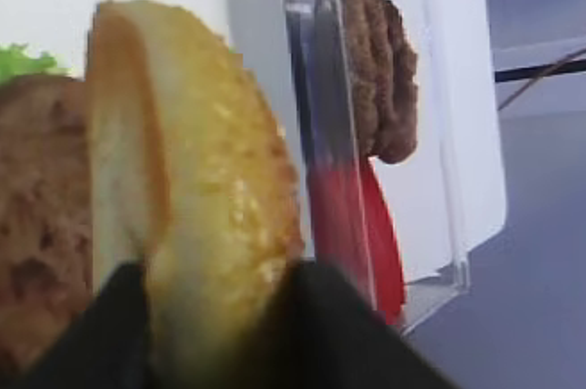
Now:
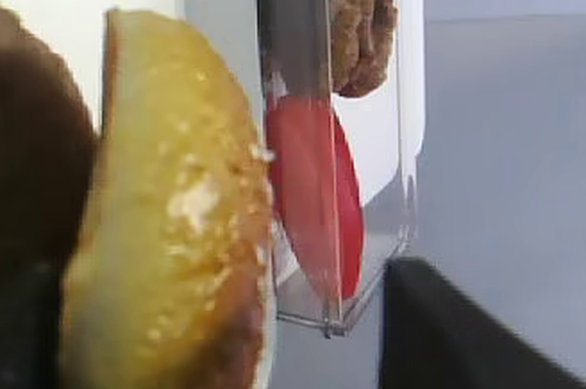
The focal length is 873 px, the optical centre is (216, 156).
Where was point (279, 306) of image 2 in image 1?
hidden
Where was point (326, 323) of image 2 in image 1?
hidden
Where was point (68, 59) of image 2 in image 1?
hidden
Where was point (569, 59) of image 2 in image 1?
out of view
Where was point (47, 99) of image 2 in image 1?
hidden
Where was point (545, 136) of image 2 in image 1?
out of view
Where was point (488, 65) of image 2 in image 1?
out of view
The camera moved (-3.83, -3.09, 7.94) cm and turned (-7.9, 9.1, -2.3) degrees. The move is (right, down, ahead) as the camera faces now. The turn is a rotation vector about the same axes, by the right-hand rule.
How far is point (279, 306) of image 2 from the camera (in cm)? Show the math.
Match in image 1: hidden, so can't triangulate
Estimated depth ≈ 33.1 cm
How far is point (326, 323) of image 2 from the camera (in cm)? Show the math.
Match in image 1: hidden, so can't triangulate
Estimated depth ≈ 32.6 cm
